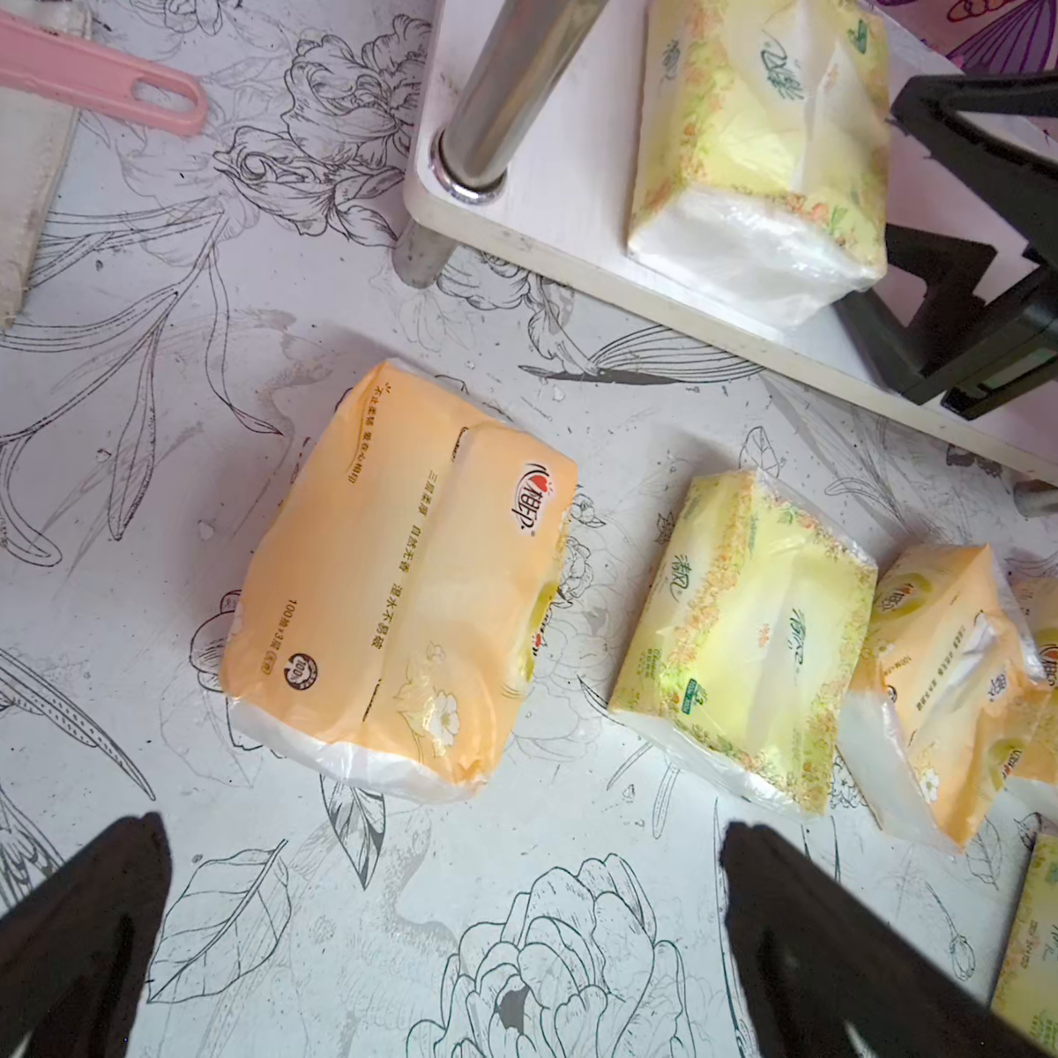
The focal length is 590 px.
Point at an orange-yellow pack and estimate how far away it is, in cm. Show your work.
Position in the image: (947, 692)
Edge pixels: (906, 838), (988, 547)
Size in pixels = √((988 − 906)² + (838 − 547)²) = 302 px
True size ≈ 15.4 cm
Distance = focal length × true size / size in pixels = 590 × 15.4 / 302 = 30.1 cm
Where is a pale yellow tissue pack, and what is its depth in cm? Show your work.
Position in the image: (406, 563)
Edge pixels: (327, 773), (481, 412)
Size in pixels = √((481 − 327)² + (773 − 412)²) = 392 px
True size ≈ 13.3 cm
Distance = focal length × true size / size in pixels = 590 × 13.3 / 392 = 20.0 cm
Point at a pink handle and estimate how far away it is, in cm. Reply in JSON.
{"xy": [71, 71], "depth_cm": 23.0}
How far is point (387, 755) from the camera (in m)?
0.20
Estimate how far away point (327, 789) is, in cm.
22.8
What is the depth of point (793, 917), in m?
0.08
